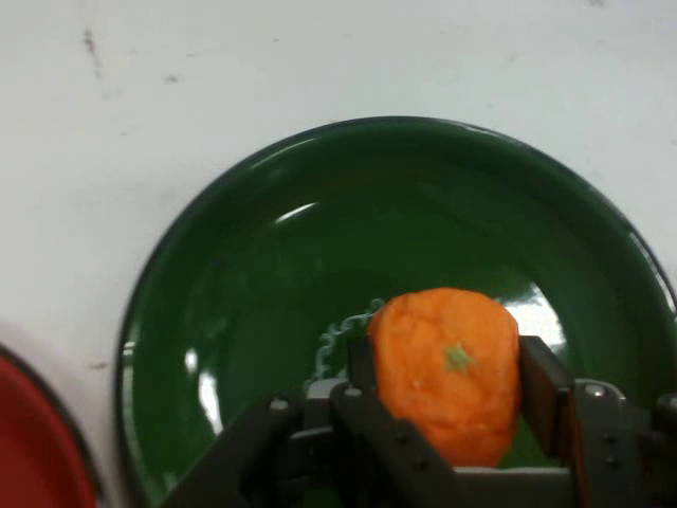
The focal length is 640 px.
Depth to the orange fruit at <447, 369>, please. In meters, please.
Roughly 0.166 m from the viewpoint.
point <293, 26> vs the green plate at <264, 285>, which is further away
Point <293, 26> is further.
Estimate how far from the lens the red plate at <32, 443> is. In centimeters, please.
I'd say 25.9 cm.
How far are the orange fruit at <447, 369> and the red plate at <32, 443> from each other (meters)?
About 0.184 m.
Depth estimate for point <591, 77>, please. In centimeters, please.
It's roughly 33.2 cm from the lens.
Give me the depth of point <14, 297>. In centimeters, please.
30.6 cm from the camera.
